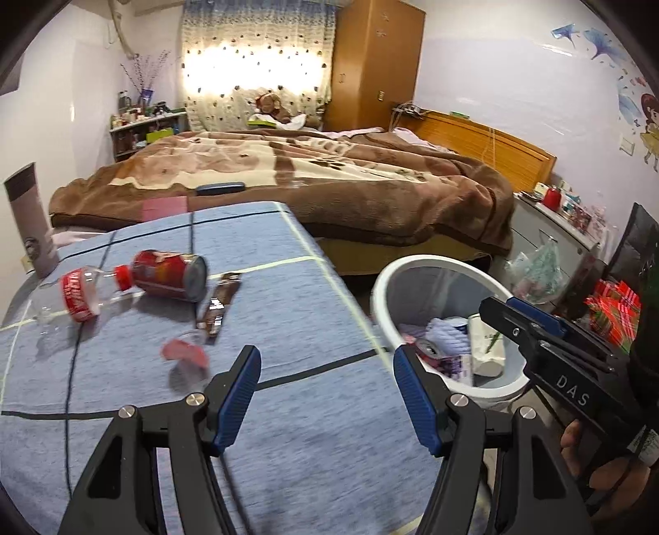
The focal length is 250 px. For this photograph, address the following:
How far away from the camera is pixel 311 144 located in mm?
1200

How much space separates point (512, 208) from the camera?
32.07 inches

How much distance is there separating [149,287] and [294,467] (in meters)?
0.227

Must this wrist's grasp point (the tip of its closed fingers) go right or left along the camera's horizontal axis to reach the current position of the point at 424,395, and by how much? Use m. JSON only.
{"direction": "right", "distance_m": 0.035}

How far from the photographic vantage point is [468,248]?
0.868 metres

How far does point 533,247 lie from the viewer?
0.755 metres

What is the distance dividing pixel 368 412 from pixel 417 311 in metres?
0.253

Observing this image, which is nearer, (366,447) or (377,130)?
(366,447)

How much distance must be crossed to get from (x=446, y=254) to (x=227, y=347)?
84.1cm

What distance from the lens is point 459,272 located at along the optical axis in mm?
363

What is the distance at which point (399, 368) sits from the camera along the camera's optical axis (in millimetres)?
108

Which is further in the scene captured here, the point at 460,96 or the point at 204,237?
the point at 460,96

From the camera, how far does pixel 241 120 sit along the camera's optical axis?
205.9cm

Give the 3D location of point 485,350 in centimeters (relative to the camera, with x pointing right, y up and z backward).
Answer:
(21.8, -9.0, -29.0)

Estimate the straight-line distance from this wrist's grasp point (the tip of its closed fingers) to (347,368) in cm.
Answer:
9.2

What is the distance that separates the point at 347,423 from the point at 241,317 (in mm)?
142

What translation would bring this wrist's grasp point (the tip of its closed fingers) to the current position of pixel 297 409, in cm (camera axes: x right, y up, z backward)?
(-2.2, -6.2, -4.8)

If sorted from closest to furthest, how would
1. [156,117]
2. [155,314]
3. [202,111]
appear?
[155,314]
[156,117]
[202,111]

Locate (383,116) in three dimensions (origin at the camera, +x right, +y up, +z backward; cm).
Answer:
(48.1, 141.3, -175.7)

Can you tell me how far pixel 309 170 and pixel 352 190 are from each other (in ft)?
0.802

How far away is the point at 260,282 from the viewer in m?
0.284

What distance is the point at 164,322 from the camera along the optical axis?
0.222 m

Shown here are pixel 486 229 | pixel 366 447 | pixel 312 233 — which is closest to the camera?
pixel 366 447

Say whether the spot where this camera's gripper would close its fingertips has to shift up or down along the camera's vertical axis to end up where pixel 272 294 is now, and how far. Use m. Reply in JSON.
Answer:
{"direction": "up", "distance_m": 0.024}

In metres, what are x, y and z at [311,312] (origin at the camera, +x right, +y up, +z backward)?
(-0.015, -0.029, -0.258)

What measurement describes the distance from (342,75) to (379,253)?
6.857 ft

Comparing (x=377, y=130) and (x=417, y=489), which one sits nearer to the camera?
(x=417, y=489)
